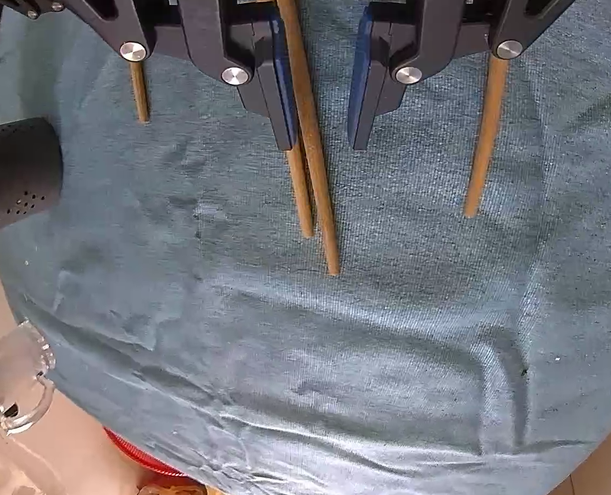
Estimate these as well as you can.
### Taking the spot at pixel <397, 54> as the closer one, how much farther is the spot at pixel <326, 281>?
87mm

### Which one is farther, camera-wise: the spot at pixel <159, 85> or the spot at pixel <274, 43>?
The spot at pixel <159, 85>

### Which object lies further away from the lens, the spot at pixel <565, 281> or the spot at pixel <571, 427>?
The spot at pixel <571, 427>

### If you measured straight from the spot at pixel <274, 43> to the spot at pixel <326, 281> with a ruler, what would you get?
112mm

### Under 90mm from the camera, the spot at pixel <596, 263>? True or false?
False

